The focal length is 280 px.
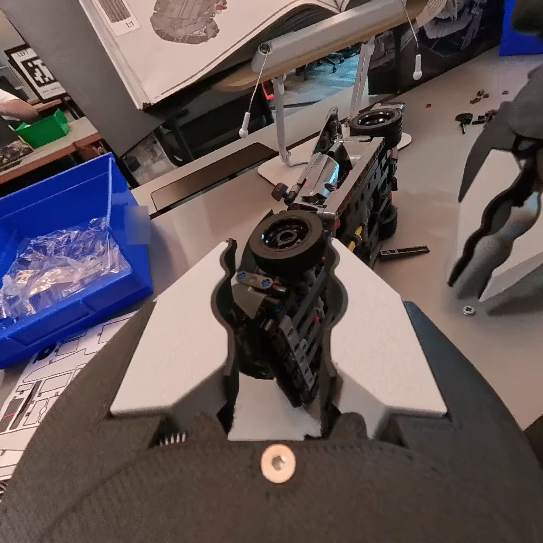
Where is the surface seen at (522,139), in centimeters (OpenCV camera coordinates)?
(17.1, -9.0, 18.4)

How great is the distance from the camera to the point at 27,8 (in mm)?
321

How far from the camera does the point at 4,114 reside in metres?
1.518

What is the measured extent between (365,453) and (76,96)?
42.4cm

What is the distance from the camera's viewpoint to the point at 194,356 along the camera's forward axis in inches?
2.91

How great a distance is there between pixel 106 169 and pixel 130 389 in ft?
1.733

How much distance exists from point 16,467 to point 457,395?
0.299ft

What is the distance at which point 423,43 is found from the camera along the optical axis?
0.545 m

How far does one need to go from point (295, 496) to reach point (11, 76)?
16.514ft

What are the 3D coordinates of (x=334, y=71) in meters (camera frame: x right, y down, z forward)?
(0.784, -2.455, 3.389)

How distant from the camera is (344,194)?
18.1 centimetres

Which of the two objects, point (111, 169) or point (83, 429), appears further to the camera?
point (111, 169)

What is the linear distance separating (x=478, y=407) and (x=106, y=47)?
434 millimetres

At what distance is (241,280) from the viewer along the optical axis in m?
0.147

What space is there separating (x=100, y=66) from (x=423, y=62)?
60.4cm

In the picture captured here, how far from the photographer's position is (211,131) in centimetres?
130.4

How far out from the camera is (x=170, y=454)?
0.167 ft

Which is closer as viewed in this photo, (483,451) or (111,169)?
(483,451)

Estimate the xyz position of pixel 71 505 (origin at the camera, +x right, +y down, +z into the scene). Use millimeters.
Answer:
(-34, 40, 49)

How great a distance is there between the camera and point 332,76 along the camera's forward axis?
3.300 metres

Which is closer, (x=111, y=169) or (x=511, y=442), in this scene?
(x=511, y=442)
